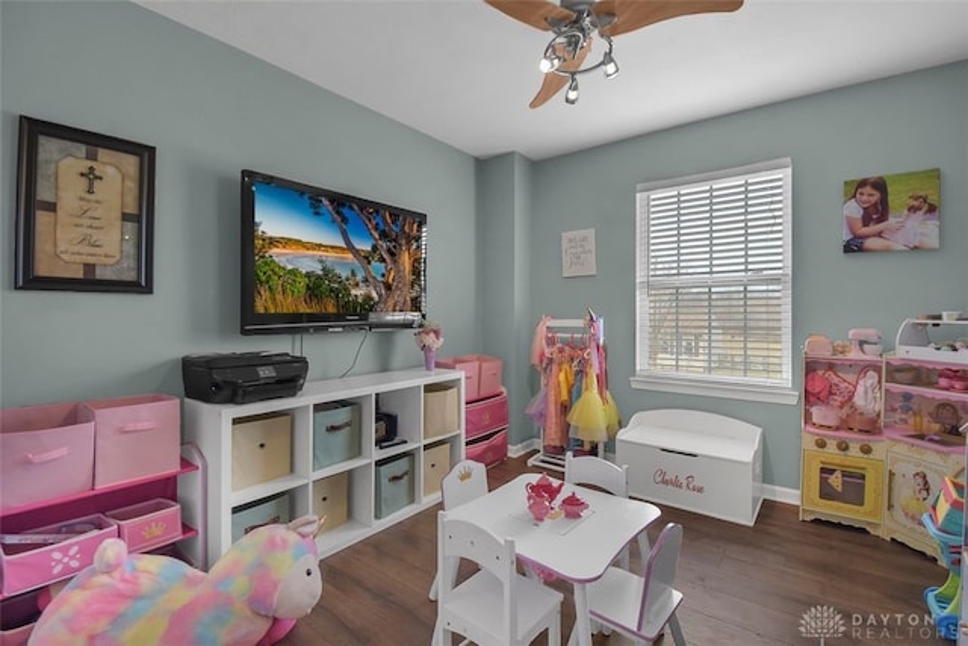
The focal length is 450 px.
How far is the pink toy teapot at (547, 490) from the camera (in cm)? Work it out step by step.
Edge pixels: (525, 485), (564, 485)
Actual size ~ 14.3 cm
Size in the image = 564 - 525 = 39 px
Depth = focal length * actual size / size in the image = 450 * 14.3 / 39 = 165.0 cm
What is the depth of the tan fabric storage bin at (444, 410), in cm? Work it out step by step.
Edge pixels: (441, 383), (441, 435)
Actual size ~ 34.6 cm
Size in the image = 435 - 383 = 52 px
Depth = focal length * actual size / size in the image = 450 * 34.6 / 52 = 299.4 cm
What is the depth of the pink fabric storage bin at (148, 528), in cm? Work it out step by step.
Edge pixels: (118, 536), (181, 519)
Actual size ~ 26.8 cm
Size in the image = sqrt((181 - 118)**2 + (536 - 519)**2) = 65 px
Depth = focal length * actual size / size in the image = 450 * 26.8 / 65 = 185.5 cm
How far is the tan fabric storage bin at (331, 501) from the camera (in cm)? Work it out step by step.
Edge pixels: (331, 475), (331, 530)
Actual size ~ 30.7 cm
Size in the image = 530 - 475 = 55 px
Depth = focal length * actual size / size in the image = 450 * 30.7 / 55 = 251.2 cm
